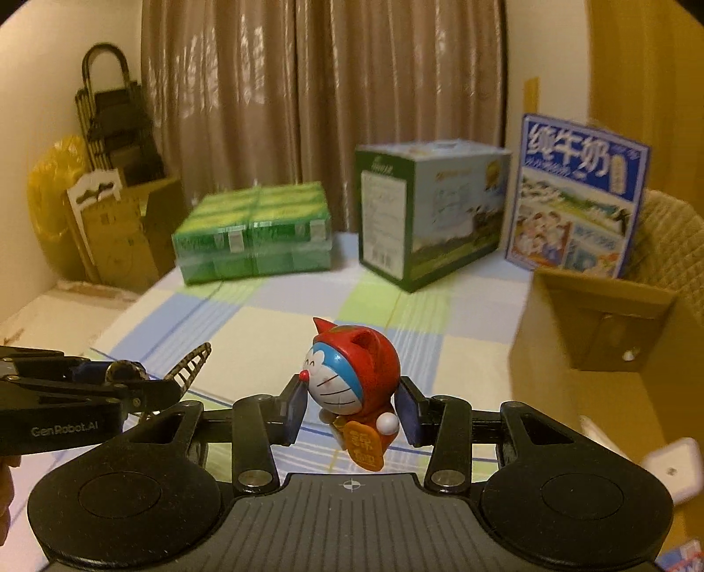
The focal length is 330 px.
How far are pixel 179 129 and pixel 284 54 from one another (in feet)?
2.415

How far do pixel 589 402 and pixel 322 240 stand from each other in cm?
44.3

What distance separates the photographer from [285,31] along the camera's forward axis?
1063mm

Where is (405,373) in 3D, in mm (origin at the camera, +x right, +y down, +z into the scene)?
(60, 78, 360)

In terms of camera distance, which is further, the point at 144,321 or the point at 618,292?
the point at 144,321

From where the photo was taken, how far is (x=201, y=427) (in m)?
0.078

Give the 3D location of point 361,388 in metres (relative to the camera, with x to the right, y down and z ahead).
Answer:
(0.004, 0.031, 0.119)

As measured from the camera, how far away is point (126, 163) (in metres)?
1.385

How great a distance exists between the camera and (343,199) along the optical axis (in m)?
1.455

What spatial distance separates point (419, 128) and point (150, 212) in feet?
3.608

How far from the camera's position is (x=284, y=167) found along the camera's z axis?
1.483 meters

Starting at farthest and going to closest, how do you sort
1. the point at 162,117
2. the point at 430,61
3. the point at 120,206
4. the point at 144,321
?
the point at 162,117 > the point at 430,61 > the point at 120,206 > the point at 144,321

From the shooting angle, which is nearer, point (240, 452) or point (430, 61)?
point (240, 452)

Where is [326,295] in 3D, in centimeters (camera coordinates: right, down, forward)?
(-3.8, -1.3, 49.5)

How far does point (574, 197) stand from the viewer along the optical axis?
0.415m

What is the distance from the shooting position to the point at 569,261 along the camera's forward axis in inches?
18.28

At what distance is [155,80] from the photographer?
1319 millimetres

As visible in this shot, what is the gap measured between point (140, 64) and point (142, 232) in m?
1.316

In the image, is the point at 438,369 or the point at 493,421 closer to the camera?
the point at 493,421

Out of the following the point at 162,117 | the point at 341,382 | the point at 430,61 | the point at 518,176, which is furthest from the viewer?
the point at 162,117

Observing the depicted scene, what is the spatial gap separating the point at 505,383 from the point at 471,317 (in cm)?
12.5

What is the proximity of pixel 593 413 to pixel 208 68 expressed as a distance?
6.128ft

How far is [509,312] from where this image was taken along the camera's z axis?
17.51 inches
